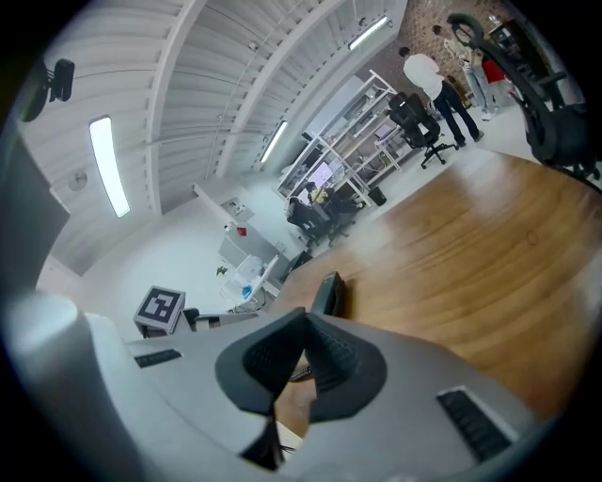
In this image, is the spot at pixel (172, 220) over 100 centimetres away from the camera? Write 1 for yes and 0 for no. 1
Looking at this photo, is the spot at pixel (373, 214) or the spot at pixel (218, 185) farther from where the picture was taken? The spot at pixel (218, 185)
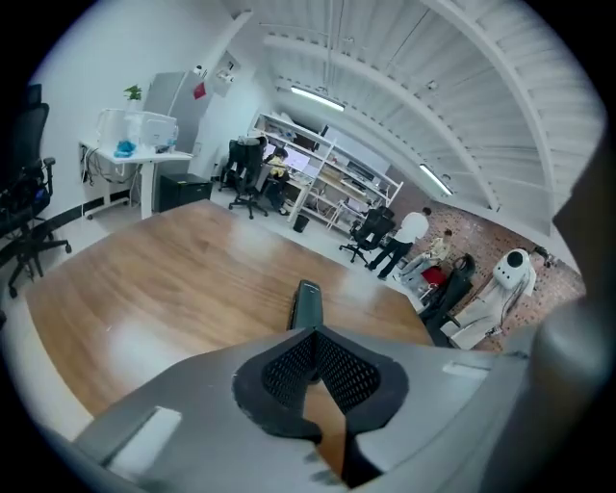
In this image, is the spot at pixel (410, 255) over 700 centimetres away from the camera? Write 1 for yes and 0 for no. 0
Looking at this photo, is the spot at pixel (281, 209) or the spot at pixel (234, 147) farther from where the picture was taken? The spot at pixel (281, 209)
